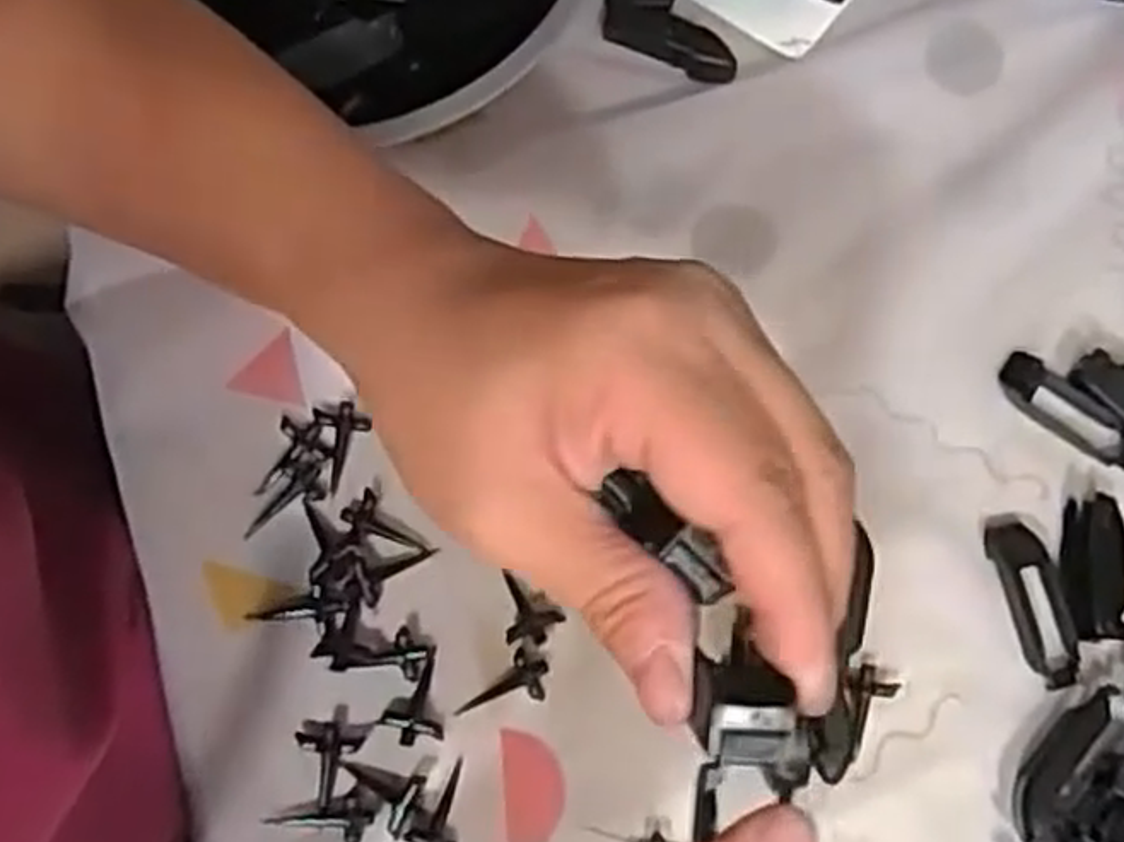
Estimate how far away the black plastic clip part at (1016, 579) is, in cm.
41.1
